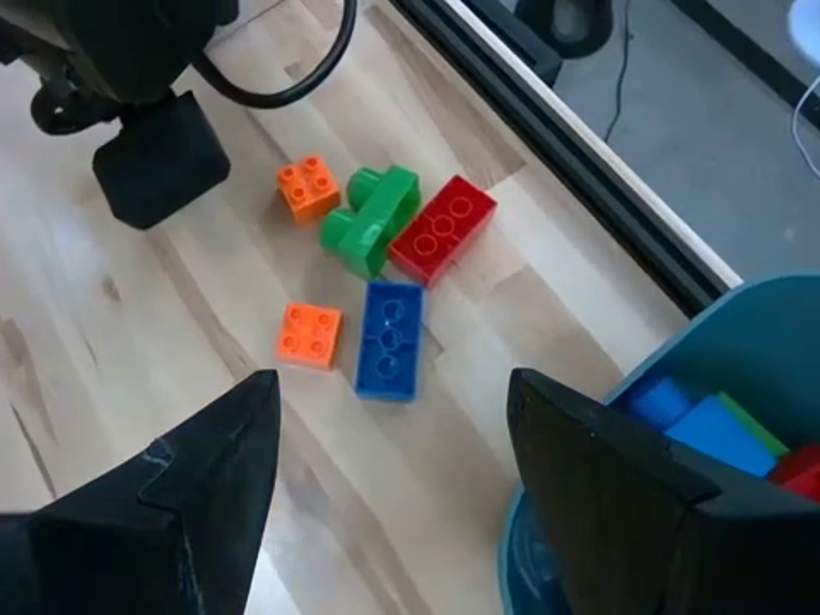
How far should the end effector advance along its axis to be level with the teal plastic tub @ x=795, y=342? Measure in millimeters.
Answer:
Depth-wise, along the approach, the teal plastic tub @ x=795, y=342 lies in front of the fingers by 117 mm.
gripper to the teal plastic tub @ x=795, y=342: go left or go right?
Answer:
To grasp the teal plastic tub @ x=795, y=342, the jaws have to slide right.
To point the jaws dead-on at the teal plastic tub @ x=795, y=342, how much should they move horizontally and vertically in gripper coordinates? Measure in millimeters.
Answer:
To line the gripper up with the teal plastic tub @ x=795, y=342 in its own frame, it should move 176 mm to the right and 42 mm down.
